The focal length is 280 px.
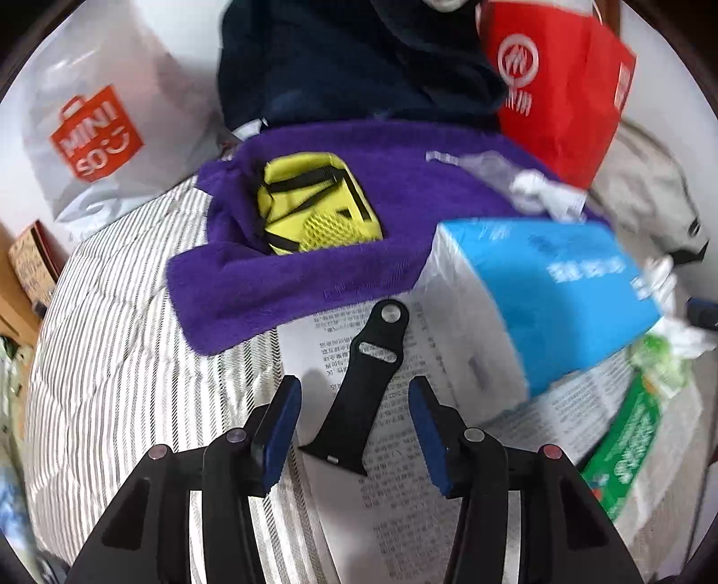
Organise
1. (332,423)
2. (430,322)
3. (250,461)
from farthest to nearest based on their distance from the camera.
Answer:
(430,322), (332,423), (250,461)

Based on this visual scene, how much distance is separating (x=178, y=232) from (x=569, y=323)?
0.280 meters

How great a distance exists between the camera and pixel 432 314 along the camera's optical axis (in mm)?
145

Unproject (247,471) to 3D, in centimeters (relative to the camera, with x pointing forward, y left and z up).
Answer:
(6.5, 3.0, -4.5)

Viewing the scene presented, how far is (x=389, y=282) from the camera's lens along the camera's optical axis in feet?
0.504

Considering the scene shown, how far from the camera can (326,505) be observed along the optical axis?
0.099m

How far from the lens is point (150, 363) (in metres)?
0.134

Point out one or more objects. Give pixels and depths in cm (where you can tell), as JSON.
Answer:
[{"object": "orange logo", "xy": [99, 130]}, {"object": "flat black rubber watch strap", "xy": [361, 387], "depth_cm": 13.2}, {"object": "rumpled purple towel", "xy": [287, 274], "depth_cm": 12.9}]

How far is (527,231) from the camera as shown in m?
0.113

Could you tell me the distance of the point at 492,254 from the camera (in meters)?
0.103

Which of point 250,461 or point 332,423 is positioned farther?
point 332,423

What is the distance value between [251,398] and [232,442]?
0.057 metres

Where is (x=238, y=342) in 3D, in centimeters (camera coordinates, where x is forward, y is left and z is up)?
(14.3, 6.5, -1.7)

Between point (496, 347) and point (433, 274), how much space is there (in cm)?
5.7

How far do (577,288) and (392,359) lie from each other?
0.100 meters

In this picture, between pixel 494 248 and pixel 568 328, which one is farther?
pixel 494 248

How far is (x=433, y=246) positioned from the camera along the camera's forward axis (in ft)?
0.430

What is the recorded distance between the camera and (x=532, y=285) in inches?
3.71
